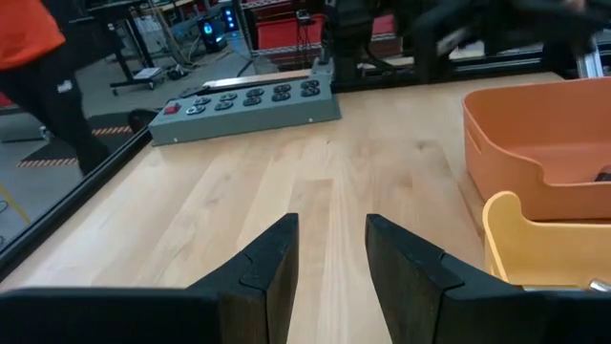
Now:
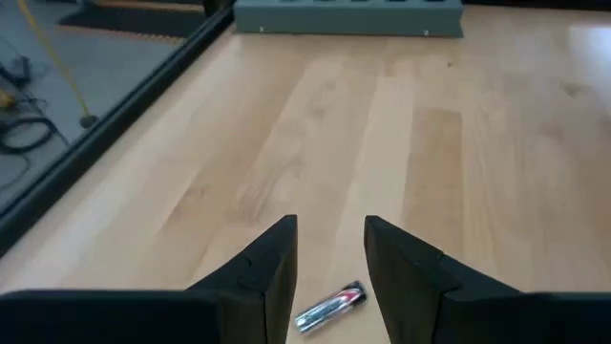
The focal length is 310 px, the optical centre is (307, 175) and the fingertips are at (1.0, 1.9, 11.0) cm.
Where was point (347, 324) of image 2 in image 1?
out of view
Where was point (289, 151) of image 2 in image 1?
[183, 240]
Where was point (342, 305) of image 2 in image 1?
out of view
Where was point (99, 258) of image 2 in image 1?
out of view
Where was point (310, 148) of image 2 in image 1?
[201, 234]
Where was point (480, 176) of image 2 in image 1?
[342, 230]
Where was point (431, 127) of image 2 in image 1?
[306, 196]
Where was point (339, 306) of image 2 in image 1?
out of view
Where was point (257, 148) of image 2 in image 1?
[155, 241]
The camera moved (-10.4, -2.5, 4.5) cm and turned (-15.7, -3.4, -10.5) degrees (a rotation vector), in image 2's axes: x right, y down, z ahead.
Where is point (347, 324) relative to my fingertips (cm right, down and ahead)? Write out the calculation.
Match in image 1: out of view, so can't triangulate
Depth by eye ≈ 20.5 cm
Right of the camera = (x - centre x) * depth / focal length = (347 - 307) * 20.5 / 310 = 2.6 cm
Down from the camera = (y - centre y) * depth / focal length = (324 - 175) * 20.5 / 310 = 9.9 cm
From the fingertips = (right, down, depth) - fingertips = (2.6, 9.9, 20.5) - (1.0, 1.9, 11.0) = (1.6, 8.0, 9.5) cm
Between the fingers? no
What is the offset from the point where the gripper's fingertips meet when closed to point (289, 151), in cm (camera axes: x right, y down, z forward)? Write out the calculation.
Match in image 1: (183, 240)
Lens distortion: small
With the camera's turn undone = (183, 240) rotated by (15.7, 3.4, 10.5) degrees = (203, 133)
Parallax in x = 203 - 289 = -86 px
Pixels from centre = 203 - 307 = -104 px
Depth = (focal length * move right - pixels from centre * move ahead) / parallax = (310 * (-10.4) - (-104) * 4.5) / (-86) = (-3224 - (-468)) / (-86) = -2756 / (-86) = 32.0 cm
Right of the camera = (x - centre x) * depth / focal length = (289 - 307) * 32.0 / 310 = -1.9 cm
Down from the camera = (y - centre y) * depth / focal length = (151 - 175) * 32.0 / 310 = -2.5 cm
From the fingertips = (right, down, depth) - fingertips = (-1.9, -2.5, 32.0) - (1.0, 1.9, 11.0) = (-2.9, -4.4, 21.0) cm
Between the fingers? no
